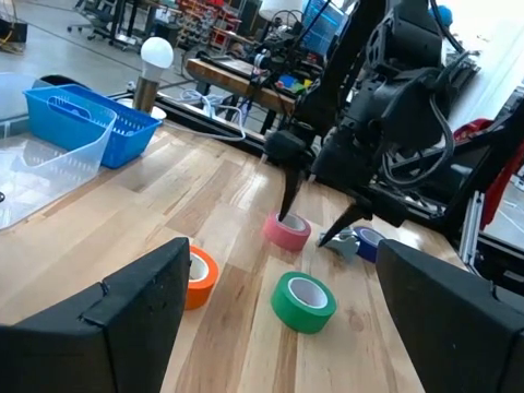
1. Suppose the orange tape roll at (204,268) is centered in the frame; which way should the camera turn to center the green tape roll at (305,305) instead, right or left?
right
2. If the green tape roll at (305,305) were turned to face the orange tape roll at (204,268), would it be facing to the right or left in the photo?
left
